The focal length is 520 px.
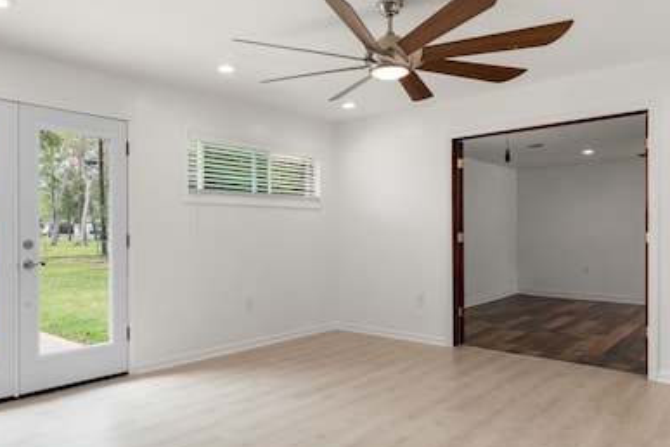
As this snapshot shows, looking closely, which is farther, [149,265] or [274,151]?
[274,151]

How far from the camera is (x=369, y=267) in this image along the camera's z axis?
6165 mm

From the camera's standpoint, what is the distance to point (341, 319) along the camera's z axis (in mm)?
6413

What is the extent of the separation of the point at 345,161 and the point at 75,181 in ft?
10.8

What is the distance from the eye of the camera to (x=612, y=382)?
4320 millimetres

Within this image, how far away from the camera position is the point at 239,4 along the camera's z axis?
3.07 metres

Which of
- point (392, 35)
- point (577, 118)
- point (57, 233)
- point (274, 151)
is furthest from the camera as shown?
point (274, 151)

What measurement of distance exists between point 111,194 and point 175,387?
5.42ft

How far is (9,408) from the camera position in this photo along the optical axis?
3.38 m

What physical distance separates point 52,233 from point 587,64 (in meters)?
4.50

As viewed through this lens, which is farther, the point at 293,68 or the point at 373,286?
the point at 373,286

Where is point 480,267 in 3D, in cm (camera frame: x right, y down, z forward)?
(229, 71, 859)

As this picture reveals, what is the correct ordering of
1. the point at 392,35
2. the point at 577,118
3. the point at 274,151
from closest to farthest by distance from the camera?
the point at 392,35 → the point at 577,118 → the point at 274,151

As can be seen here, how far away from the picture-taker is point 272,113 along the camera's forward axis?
18.6 feet

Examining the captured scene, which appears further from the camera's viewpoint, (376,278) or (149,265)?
(376,278)

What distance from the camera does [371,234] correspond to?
6145mm

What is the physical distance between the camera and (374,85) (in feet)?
15.8

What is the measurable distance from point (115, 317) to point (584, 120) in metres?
4.36

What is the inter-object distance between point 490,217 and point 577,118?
168 inches

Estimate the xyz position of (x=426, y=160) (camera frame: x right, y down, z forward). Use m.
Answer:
(0.96, -0.67, 5.70)

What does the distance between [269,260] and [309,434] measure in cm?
268

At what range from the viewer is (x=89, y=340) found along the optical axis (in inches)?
158

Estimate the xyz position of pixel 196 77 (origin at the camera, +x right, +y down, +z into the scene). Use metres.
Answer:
(-1.21, -1.27, 4.43)
